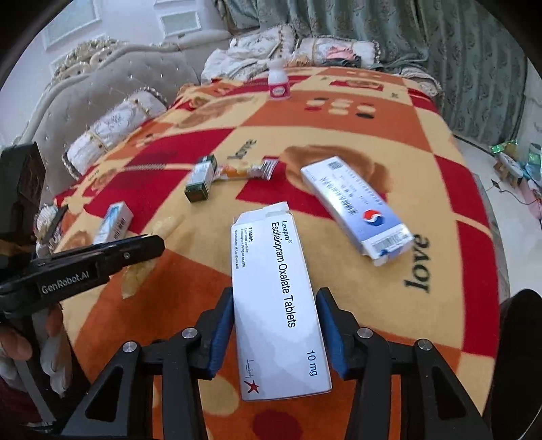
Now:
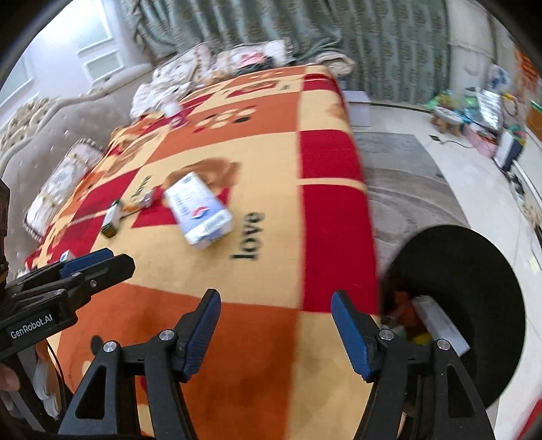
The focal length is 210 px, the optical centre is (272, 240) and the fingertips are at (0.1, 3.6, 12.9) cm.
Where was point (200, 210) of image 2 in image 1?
[373, 215]
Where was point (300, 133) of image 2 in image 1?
[436, 157]
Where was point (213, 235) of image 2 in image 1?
[394, 253]
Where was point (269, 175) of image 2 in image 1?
[423, 195]
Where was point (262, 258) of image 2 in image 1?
[434, 292]
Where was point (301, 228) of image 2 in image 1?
[461, 269]
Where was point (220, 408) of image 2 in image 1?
out of view
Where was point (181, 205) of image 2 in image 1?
[340, 197]
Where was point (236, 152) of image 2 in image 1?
[374, 151]
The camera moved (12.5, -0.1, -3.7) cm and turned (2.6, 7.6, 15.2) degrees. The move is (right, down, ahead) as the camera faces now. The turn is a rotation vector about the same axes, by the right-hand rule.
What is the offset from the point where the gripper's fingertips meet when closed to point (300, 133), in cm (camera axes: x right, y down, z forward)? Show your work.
Match in image 1: (436, 157)
Lens distortion: too large to triangulate
Depth by eye ≈ 28.5 cm
Right of the camera ≈ 4.3 cm
Down from the camera ≈ -16.2 cm
From the fingertips = (right, down, depth) − fingertips = (4.3, -16.2, 28.5) − (0.1, 3.6, 12.9) = (4.2, -19.8, 15.6) cm
Between the fingers? no
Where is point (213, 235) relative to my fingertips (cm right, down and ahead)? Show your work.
Match in image 1: (394, 253)
Lens distortion: too large to triangulate
Depth by eye ≈ 18.4 cm
Right of the camera = (x − centre x) × depth / focal length = (213 − 272) × 18.4 / 210 = -5.2 cm
Down from the camera = (y − centre y) × depth / focal length = (235 − 240) × 18.4 / 210 = -0.4 cm
From the fingertips = (right, down, depth) − fingertips = (-5.2, -0.4, 18.4) − (0.1, 3.6, 12.9) = (-5.3, -4.0, 5.5) cm
Between the fingers? no
